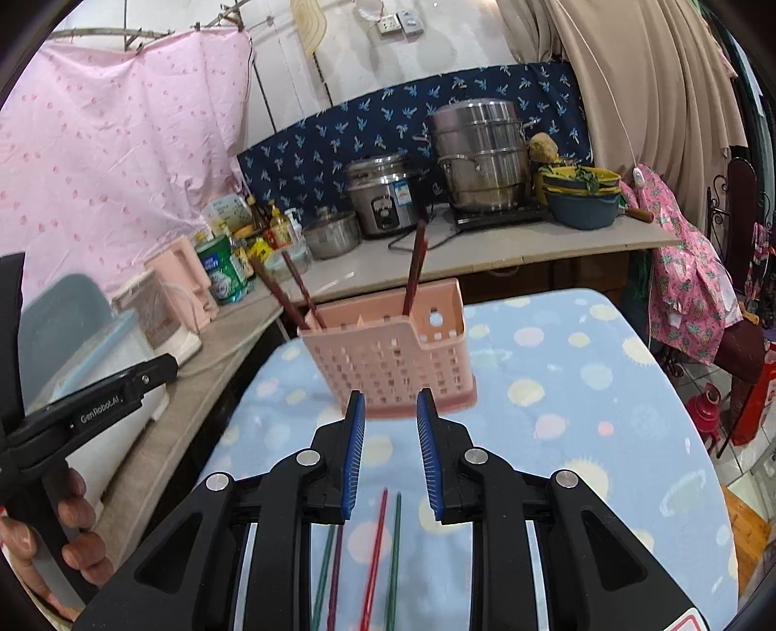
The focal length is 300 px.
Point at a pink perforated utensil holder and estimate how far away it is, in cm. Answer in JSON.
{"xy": [378, 351], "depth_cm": 32.3}
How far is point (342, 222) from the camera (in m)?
0.887
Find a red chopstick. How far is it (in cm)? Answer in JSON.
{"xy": [381, 522], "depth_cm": 25.9}
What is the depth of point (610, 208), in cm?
58.2
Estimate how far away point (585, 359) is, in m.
0.351
